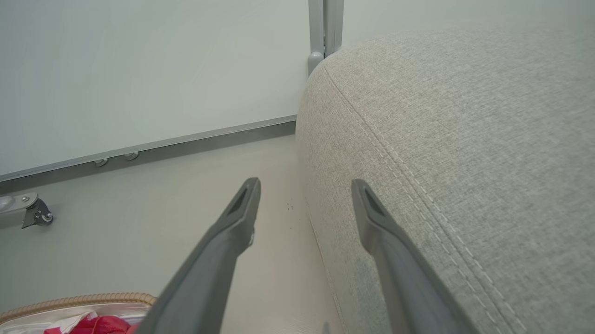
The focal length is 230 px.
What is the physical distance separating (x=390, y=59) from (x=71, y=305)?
0.474 meters

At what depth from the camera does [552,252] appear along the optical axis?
9.2cm

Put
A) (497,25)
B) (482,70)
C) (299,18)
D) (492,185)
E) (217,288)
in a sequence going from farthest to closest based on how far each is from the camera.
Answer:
(299,18) > (497,25) > (482,70) > (492,185) > (217,288)

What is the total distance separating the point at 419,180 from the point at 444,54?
14.0cm

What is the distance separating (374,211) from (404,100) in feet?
0.411

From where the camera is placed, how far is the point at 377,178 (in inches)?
6.31

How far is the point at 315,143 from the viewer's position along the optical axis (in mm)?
249

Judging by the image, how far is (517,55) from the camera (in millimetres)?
180

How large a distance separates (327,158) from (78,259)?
0.596 metres

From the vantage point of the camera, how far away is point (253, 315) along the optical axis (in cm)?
37.8

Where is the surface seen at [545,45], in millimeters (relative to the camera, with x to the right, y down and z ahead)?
(216, -105, 185)

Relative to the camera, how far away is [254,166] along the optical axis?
0.612 meters

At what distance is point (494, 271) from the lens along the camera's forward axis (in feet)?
0.328

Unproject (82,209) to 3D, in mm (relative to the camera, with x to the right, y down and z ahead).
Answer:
(-544, 112, 557)

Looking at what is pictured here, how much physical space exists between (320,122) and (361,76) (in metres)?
0.060

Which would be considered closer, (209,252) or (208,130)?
(209,252)

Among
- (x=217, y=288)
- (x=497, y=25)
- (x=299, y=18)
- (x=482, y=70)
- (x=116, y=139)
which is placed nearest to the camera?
(x=217, y=288)

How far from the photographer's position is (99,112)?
0.516m

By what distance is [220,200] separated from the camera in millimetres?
543

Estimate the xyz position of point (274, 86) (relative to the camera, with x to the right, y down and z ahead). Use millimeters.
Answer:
(-58, -199, 568)

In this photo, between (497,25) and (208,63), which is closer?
(497,25)

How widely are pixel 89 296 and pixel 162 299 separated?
34.1cm

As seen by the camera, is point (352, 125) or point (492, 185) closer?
point (492, 185)
